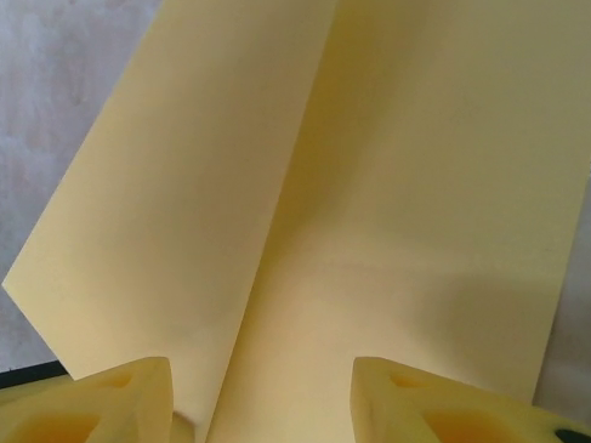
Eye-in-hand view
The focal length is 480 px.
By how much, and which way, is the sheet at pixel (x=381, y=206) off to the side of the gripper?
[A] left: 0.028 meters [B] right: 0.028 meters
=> [B]
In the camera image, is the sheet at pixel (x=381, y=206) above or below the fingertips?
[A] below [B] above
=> [B]
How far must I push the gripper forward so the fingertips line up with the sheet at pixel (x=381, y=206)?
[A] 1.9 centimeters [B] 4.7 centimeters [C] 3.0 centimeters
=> [C]
